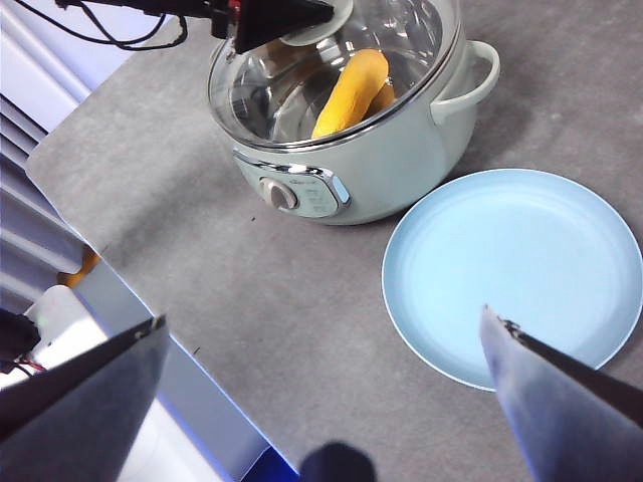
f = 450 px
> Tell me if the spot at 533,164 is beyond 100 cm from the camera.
Nope.
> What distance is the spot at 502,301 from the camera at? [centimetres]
37.9
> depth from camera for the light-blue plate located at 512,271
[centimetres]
38.8
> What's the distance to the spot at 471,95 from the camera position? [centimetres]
34.9
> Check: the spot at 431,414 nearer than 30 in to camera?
Yep.
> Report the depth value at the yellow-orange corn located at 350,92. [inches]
17.5
